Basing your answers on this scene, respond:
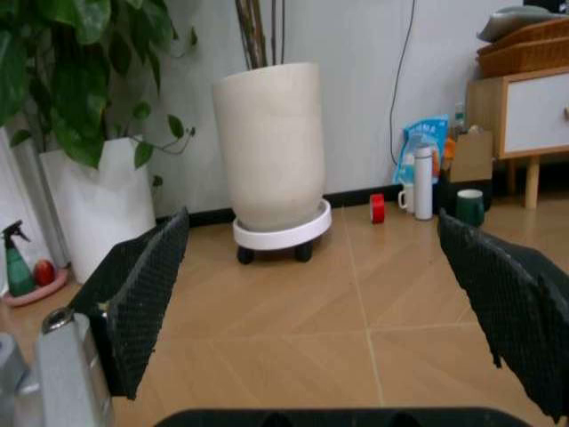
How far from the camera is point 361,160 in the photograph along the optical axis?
142.4 cm

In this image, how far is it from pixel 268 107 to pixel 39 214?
1.11 m

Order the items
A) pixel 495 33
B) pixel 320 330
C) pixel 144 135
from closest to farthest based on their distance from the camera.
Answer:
pixel 320 330 < pixel 495 33 < pixel 144 135

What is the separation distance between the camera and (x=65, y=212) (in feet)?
3.60

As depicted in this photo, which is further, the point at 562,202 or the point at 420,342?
the point at 562,202

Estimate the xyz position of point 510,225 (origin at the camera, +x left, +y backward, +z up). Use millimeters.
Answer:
(-807, -1005, -24)

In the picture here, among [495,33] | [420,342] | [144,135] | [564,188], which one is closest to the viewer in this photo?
[420,342]

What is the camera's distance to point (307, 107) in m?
0.95

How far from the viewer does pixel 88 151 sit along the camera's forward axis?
98.1 cm

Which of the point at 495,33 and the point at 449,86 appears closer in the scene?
the point at 495,33

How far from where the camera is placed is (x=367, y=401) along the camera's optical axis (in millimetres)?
526

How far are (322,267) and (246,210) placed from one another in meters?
0.30

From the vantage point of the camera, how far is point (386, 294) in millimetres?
793

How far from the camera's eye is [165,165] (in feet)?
5.16

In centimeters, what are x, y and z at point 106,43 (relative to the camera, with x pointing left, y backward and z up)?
(81.9, -131.8, 60.3)

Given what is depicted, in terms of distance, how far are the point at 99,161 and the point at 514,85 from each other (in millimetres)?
1465

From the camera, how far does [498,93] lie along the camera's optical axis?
103.4cm

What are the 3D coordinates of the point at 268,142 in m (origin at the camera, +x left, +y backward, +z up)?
(0.044, -0.929, 0.177)

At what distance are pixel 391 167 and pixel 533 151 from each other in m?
0.54

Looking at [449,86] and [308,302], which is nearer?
[308,302]

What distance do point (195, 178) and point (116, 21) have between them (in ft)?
2.10

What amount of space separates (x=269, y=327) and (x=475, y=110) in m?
1.10

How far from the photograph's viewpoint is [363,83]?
135.2 cm
